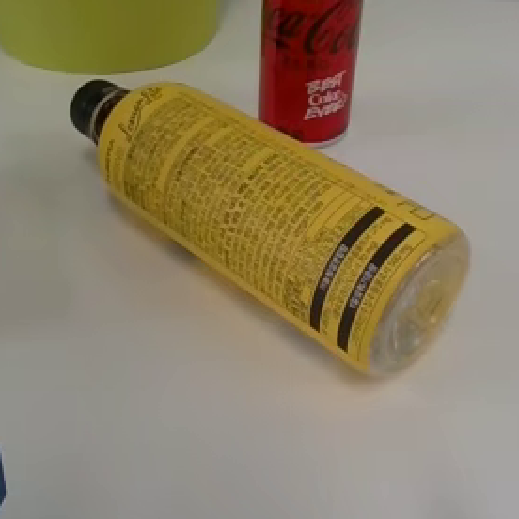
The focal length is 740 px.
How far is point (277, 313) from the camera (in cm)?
28.7
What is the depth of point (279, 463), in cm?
25.2
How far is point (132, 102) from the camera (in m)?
0.32
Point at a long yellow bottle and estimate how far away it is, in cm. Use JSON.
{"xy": [371, 275], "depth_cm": 24.7}
